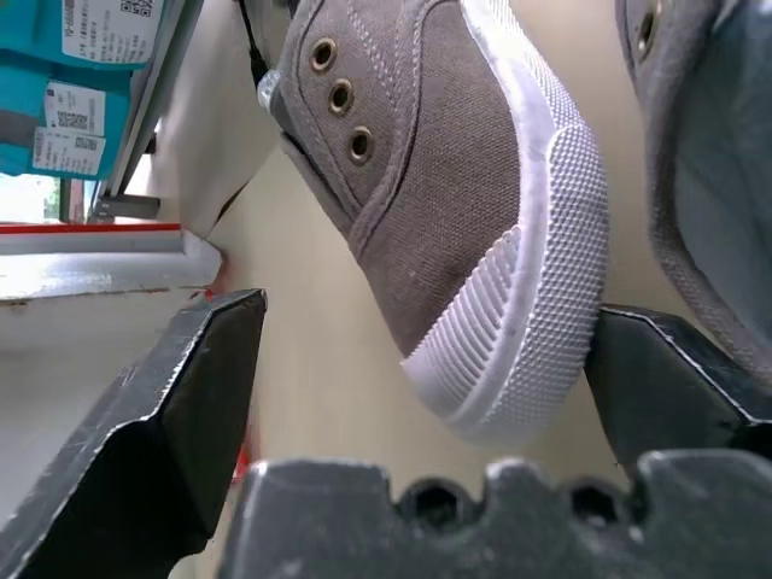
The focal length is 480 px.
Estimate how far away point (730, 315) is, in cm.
8.1
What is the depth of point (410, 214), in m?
0.112
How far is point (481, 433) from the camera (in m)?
0.102
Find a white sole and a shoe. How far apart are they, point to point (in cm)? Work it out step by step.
White sole: at (497, 364), depth ≈ 9.3 cm
Shoe: at (436, 135), depth ≈ 10.7 cm
Gap across the image ≈ 5.1 cm
Depth gap = 10.7 - 9.3 = 1.4 cm
Straight-line distance = √(gap across the image² + depth gap²) = √(5.1² + 1.4²) = 5.3 cm
